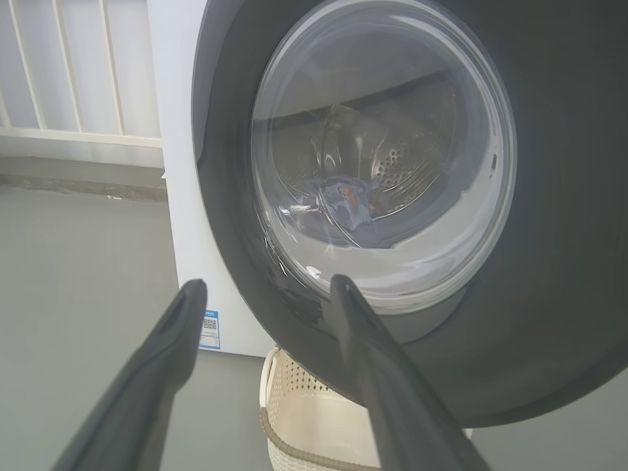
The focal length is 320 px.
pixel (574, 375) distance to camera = 212 mm
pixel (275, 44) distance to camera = 401 mm
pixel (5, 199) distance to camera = 1205 mm
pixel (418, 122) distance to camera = 467 mm
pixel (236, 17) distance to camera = 366 mm
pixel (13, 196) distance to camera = 1236 mm
